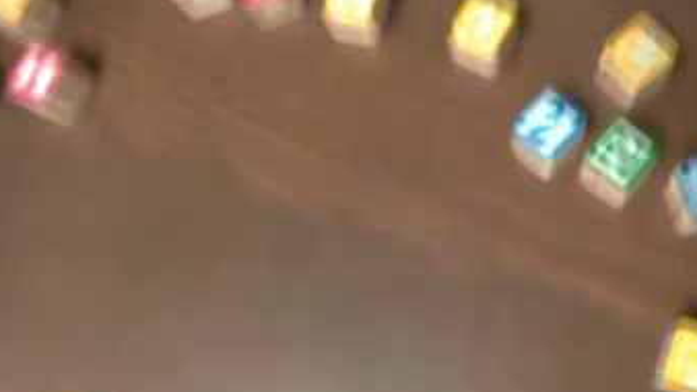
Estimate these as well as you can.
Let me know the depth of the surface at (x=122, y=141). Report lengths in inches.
18.2 inches
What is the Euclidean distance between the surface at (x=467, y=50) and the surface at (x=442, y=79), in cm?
2.9 centimetres
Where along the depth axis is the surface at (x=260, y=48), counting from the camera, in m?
0.455 metres
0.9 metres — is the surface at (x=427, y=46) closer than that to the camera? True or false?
true
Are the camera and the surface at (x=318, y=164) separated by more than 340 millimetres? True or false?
true
